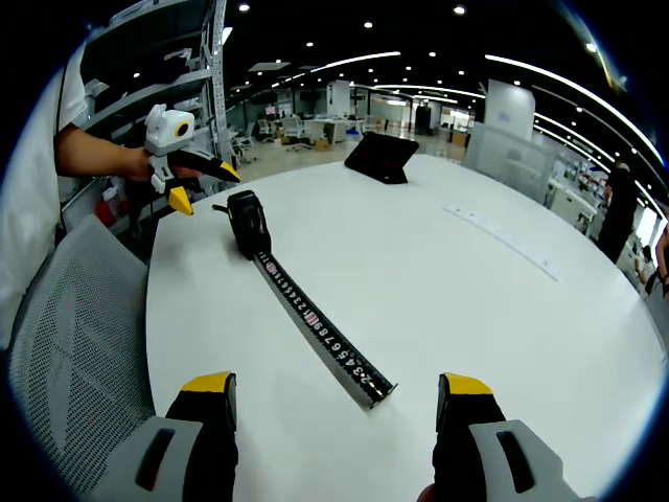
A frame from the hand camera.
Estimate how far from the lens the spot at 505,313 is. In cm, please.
I'd say 21.8 centimeters.

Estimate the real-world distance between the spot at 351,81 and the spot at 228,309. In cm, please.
Around 658.4 centimeters.

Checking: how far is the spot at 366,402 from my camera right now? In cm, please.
It's roughly 15.8 centimeters from the lens.

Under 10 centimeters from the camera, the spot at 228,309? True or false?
false

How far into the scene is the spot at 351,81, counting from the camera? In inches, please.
Approximately 174.9 inches.

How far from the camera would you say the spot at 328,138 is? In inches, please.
Maybe 164.6 inches.

